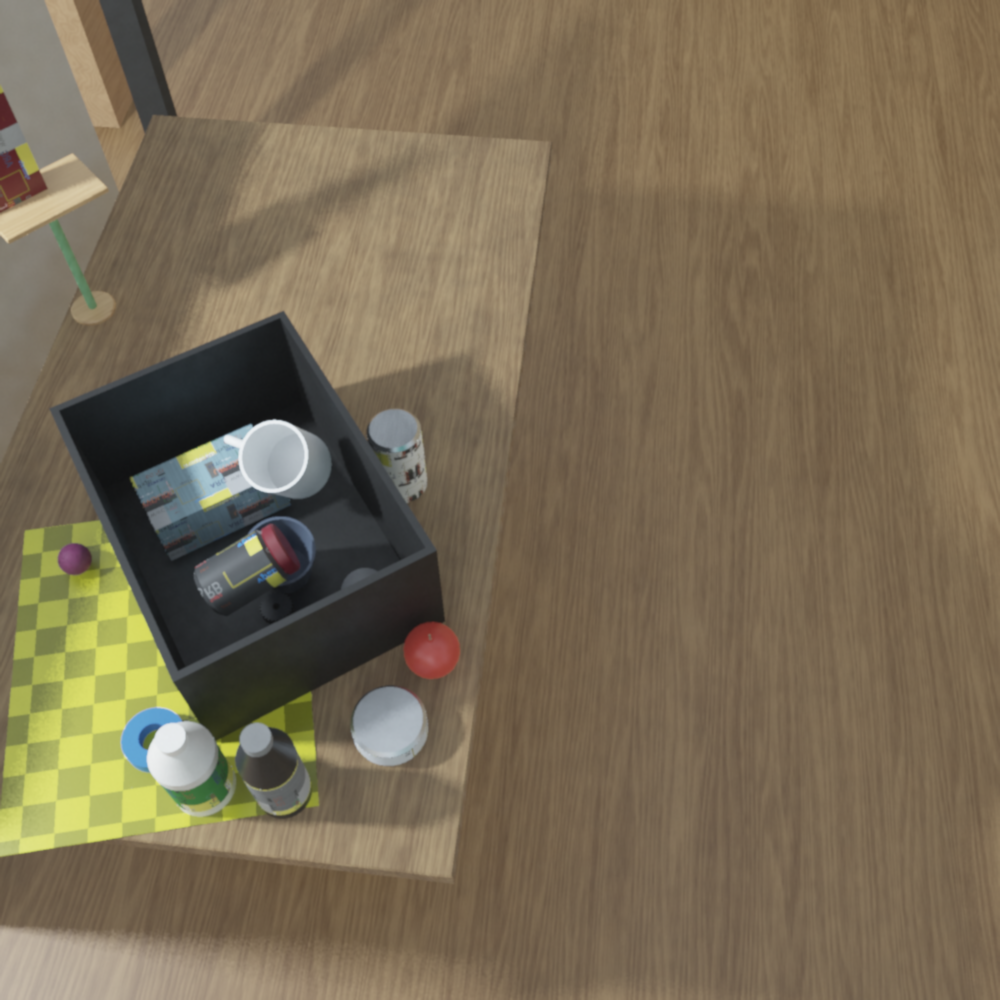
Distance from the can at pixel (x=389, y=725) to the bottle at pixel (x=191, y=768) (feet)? 0.7 feet
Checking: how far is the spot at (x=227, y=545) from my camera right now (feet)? 4.5 feet
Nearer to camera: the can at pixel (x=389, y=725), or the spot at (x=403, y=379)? the can at pixel (x=389, y=725)
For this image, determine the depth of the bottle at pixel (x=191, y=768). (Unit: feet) 3.7 feet
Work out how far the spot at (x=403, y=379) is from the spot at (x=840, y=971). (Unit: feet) 3.6 feet
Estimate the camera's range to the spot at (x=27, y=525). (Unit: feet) 4.6 feet
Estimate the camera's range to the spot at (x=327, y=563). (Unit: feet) 4.5 feet
